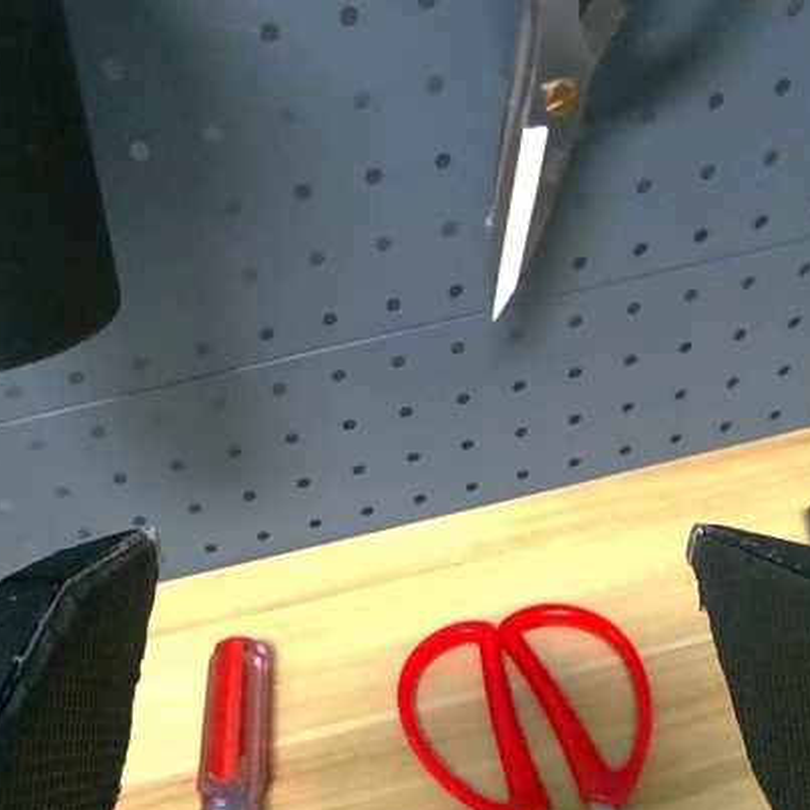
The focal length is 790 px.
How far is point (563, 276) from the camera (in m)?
0.30
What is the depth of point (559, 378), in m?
0.33
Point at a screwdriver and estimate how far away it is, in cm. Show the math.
Location: (234, 774)
Edges: (200, 797), (266, 803)
Span in pixels = sqrt((266 - 200)^2 + (803 - 797)^2) = 66 px
True span: about 2.2 cm
Distance = focal length * true span / span in pixels = 790 * 2.2 / 66 = 26.3 cm
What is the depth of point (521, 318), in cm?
30.8
